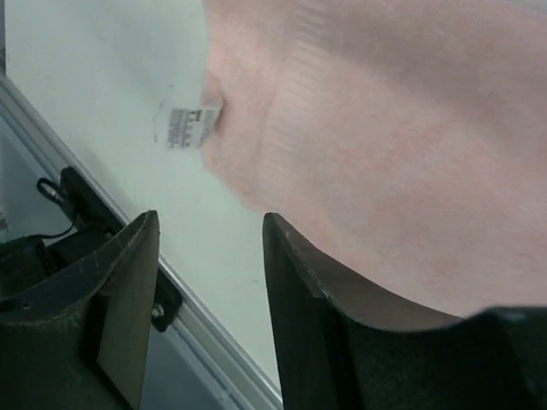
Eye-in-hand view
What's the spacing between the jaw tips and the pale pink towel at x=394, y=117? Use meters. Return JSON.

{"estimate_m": 0.119}

